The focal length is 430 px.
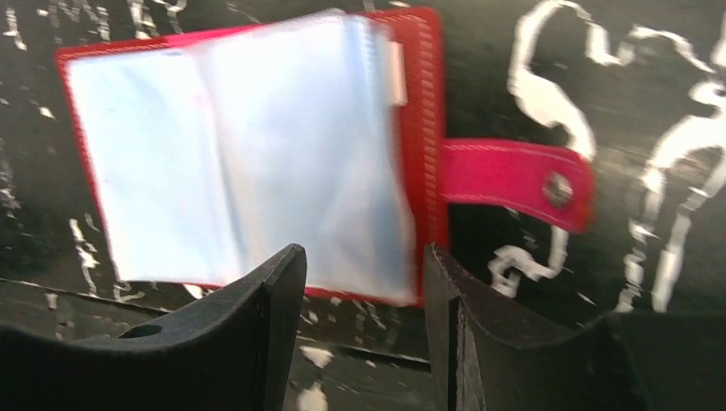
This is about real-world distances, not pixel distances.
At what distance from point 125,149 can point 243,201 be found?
0.187 feet

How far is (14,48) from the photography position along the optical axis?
0.632 feet

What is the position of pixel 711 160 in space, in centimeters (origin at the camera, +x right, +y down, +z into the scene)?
(10.0, -1.3, 11.8)

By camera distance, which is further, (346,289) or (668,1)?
(346,289)

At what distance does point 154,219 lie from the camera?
187mm

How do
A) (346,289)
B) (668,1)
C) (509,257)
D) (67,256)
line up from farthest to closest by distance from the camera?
(67,256) > (346,289) > (509,257) > (668,1)

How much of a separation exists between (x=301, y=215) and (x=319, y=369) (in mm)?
82

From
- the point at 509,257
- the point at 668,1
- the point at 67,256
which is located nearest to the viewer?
the point at 668,1

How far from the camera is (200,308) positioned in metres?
0.091

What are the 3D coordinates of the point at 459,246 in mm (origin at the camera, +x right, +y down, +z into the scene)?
(35, 15, 154)

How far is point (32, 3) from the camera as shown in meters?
0.181

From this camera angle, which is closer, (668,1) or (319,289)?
(668,1)

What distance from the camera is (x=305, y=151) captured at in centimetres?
15.2

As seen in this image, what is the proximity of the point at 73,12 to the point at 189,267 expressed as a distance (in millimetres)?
112

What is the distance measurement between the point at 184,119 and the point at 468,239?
0.113m

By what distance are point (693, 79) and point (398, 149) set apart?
0.282ft

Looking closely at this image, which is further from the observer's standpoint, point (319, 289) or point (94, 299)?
point (94, 299)

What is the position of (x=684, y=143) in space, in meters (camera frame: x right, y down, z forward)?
(0.093, -0.018, 0.119)

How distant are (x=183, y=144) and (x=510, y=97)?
0.392 ft

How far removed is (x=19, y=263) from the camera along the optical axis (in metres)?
0.247

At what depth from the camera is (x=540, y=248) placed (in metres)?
0.144

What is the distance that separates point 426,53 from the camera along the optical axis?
0.131 m

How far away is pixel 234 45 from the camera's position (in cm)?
14.6
